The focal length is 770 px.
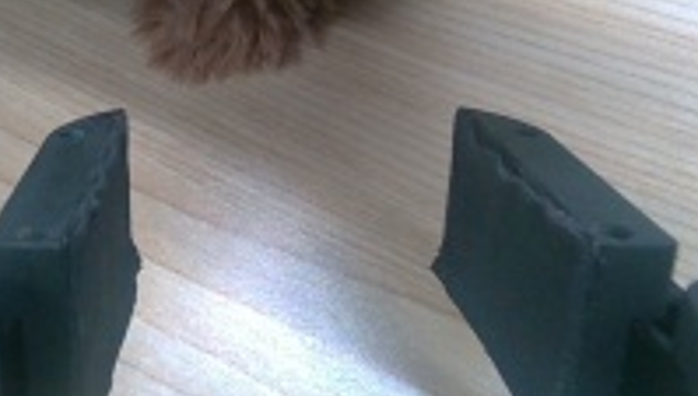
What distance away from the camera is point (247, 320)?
135mm

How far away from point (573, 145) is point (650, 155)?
0.043ft

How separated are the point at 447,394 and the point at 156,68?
92 mm

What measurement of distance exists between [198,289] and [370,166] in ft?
0.132

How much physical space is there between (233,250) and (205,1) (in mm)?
55

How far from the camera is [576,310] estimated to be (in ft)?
0.256

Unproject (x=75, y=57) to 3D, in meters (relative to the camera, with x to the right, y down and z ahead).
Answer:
(-0.064, -0.033, 0.169)

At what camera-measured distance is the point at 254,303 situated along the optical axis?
0.137 meters

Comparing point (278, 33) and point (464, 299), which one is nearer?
point (464, 299)

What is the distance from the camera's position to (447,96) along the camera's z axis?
157mm

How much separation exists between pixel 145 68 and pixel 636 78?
10.1cm

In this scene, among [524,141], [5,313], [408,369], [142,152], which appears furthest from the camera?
[142,152]

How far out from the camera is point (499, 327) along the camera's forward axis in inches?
3.68

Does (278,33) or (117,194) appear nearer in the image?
(117,194)

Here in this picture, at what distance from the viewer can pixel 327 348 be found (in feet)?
0.435

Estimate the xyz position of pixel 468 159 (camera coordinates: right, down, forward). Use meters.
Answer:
(0.014, -0.005, 0.098)

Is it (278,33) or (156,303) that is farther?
(278,33)

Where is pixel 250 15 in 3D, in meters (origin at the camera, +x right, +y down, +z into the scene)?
(-0.021, -0.039, 0.159)

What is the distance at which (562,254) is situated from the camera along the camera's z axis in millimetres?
79

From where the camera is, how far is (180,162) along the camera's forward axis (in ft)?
0.501

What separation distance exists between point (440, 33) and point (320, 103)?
3.1 centimetres

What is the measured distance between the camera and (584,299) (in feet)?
0.253

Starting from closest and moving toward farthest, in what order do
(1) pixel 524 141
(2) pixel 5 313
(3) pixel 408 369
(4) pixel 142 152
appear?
(2) pixel 5 313 → (1) pixel 524 141 → (3) pixel 408 369 → (4) pixel 142 152
